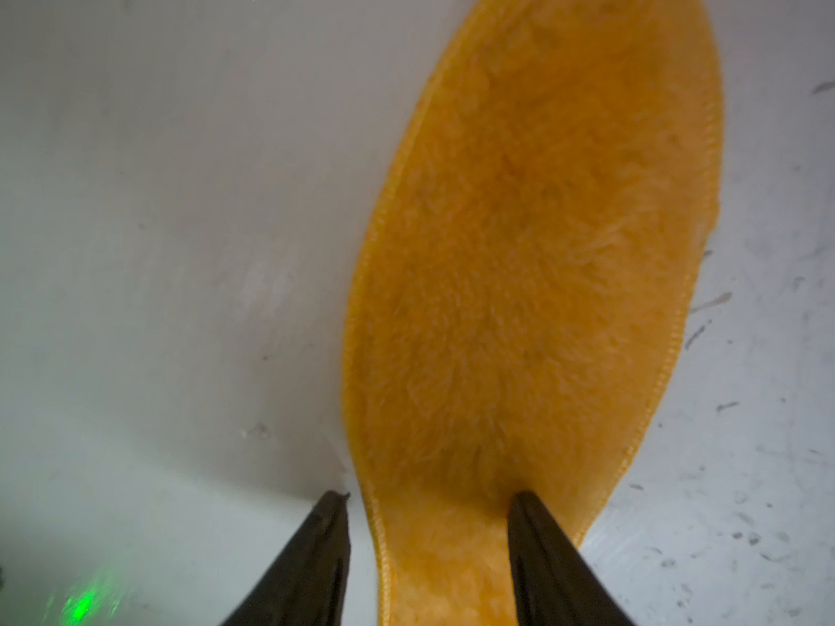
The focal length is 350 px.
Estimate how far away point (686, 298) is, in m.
0.087
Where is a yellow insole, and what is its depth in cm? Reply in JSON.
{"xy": [526, 272], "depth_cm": 8.0}
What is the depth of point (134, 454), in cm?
9.1
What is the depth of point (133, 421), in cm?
8.9
